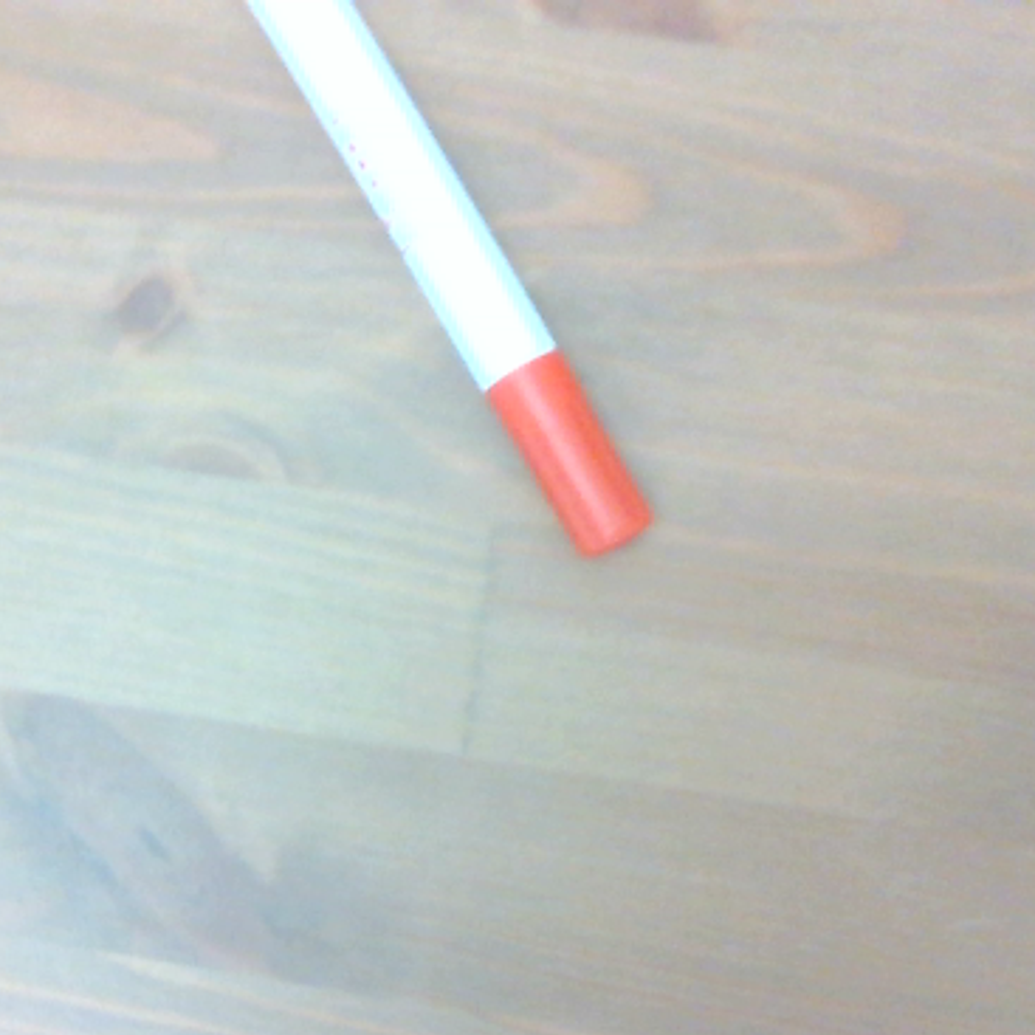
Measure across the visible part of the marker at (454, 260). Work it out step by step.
True size: about 1.5 cm
Edges: (418, 283), (493, 238)
Size in pixels = sqrt((493 - 418)^2 + (283 - 238)^2) = 87 px
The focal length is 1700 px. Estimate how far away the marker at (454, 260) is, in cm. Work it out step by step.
Depth = focal length * true size / size in pixels = 1700 * 1.5 / 87 = 29.3 cm
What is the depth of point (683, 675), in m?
0.313
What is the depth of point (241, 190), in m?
0.321
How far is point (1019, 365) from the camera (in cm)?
31.3
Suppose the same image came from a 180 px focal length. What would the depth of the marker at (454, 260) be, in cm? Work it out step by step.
Depth = focal length * true size / size in pixels = 180 * 1.5 / 87 = 3.1 cm
